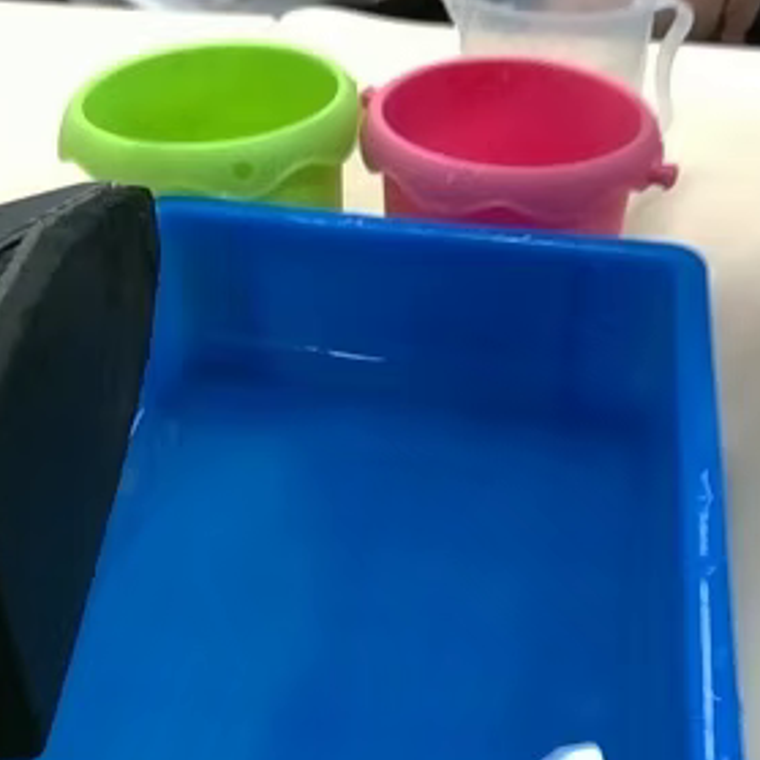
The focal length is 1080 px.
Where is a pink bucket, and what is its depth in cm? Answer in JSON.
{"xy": [494, 143], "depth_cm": 44.9}
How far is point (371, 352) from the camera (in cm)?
37.8
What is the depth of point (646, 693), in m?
0.271
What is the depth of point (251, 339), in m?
0.386
